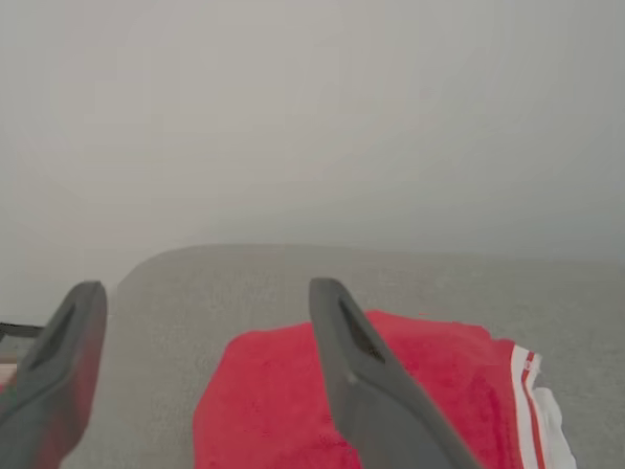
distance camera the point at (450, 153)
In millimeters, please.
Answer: 637
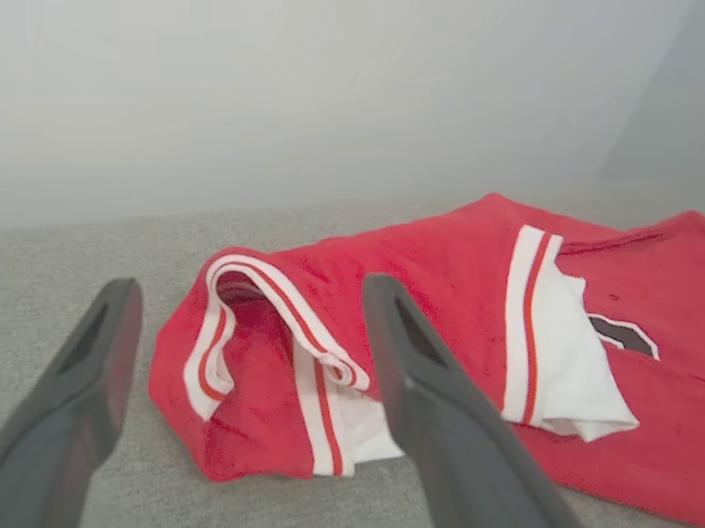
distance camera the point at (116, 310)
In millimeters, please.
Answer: 90
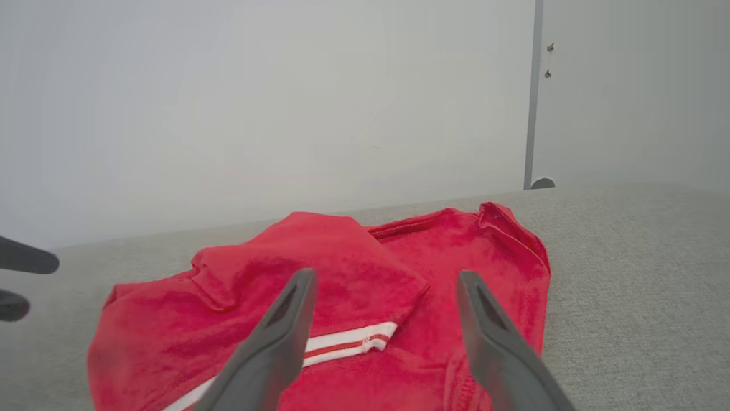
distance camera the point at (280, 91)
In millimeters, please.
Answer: 568
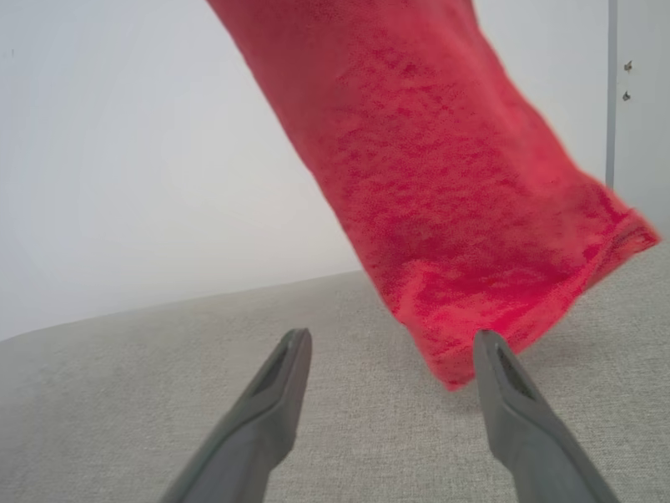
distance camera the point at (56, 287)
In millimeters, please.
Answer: 829
